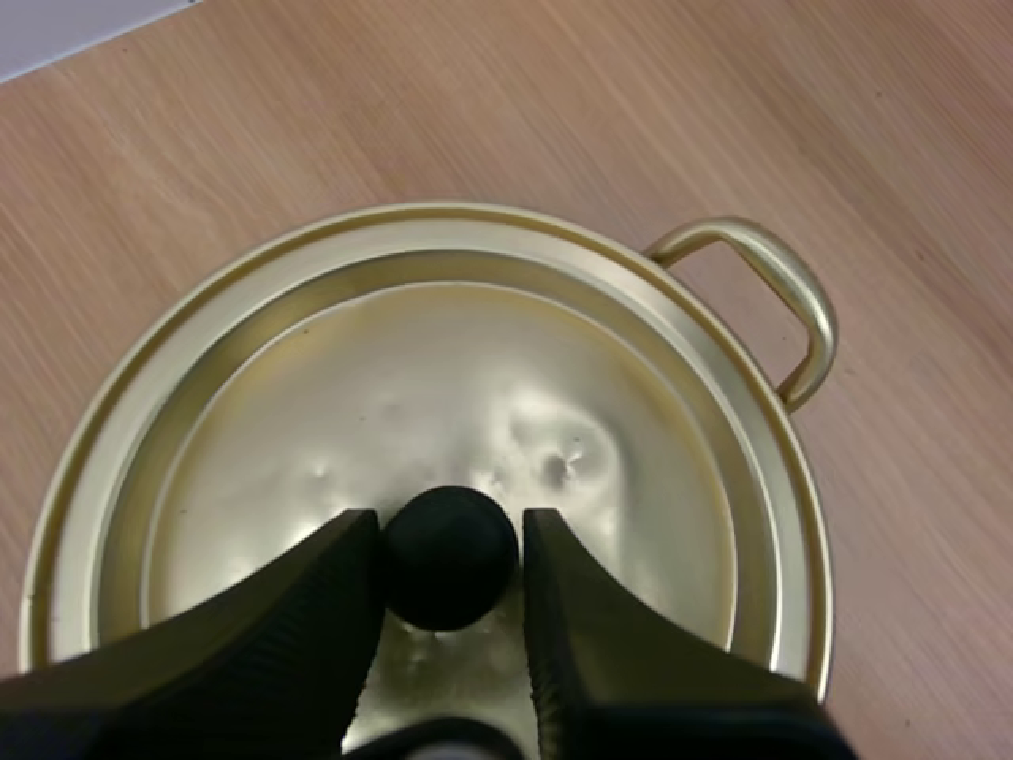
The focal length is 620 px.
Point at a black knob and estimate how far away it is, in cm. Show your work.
Location: (448, 553)
Edge pixels: (450, 486), (450, 629)
Size in the image = 629 - 486 = 143 px
Physical size ~ 2.7 cm
Distance from the camera = focal length * physical size / size in the image = 620 * 2.7 / 143 = 11.7 cm
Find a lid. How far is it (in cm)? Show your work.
Location: (391, 352)
Edge pixels: (78, 431), (801, 454)
Size in the image = sqrt((801 - 78)**2 + (454 - 431)**2) = 723 px
Physical size ~ 16.5 cm
Distance from the camera = focal length * physical size / size in the image = 620 * 16.5 / 723 = 14.1 cm
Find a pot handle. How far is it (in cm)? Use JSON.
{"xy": [765, 252], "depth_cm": 14.4}
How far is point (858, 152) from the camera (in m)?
0.267
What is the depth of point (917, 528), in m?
0.229
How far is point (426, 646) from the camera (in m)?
0.128
